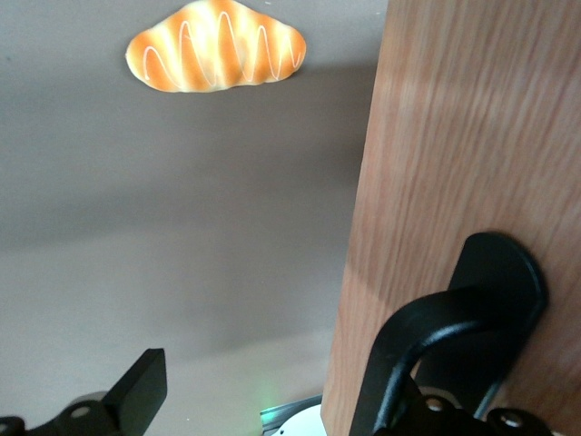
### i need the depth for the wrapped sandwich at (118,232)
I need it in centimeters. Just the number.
Not found

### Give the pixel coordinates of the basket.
Not in the image

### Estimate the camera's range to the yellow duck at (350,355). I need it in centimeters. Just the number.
Yellow duck not found

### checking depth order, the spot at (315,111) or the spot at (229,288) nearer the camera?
spot at (315,111)

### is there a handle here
Yes

